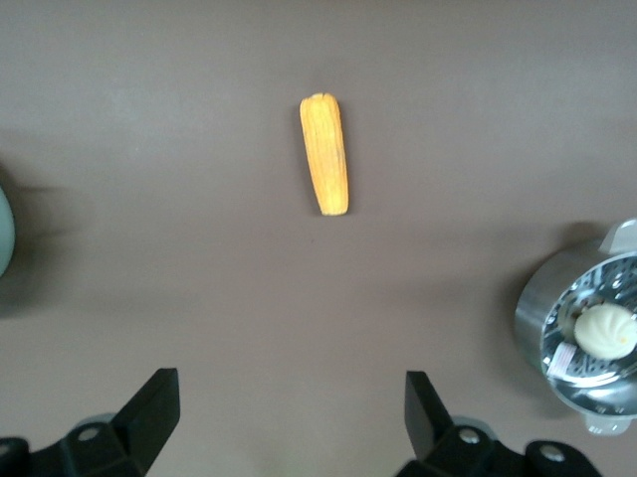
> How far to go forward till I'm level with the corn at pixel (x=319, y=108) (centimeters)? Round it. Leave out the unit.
33
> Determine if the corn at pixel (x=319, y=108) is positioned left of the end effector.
no
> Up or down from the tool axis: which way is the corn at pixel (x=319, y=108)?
up
